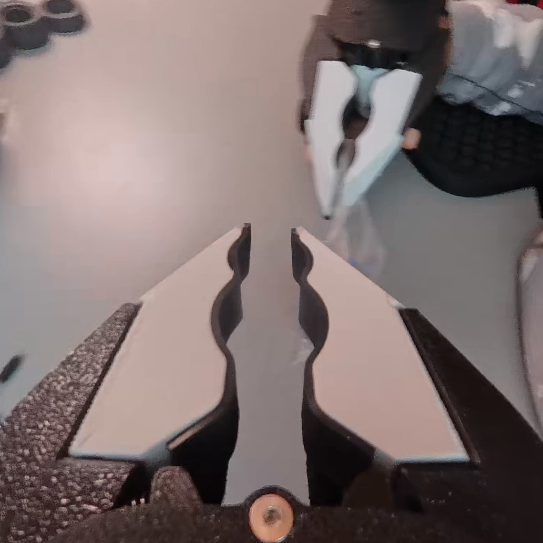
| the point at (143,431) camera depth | 6.7 cm |
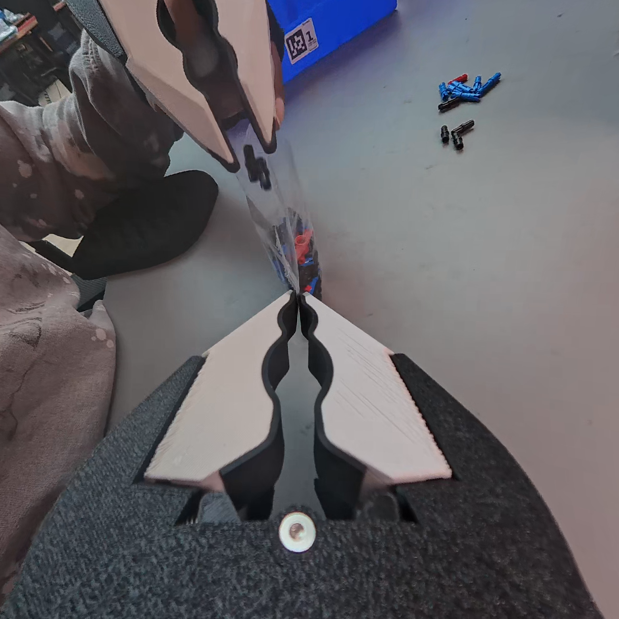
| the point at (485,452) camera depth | 6.9 cm |
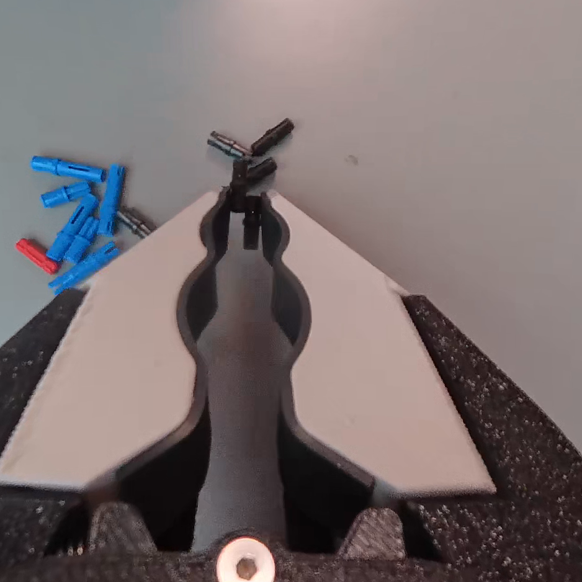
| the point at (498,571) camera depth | 6.1 cm |
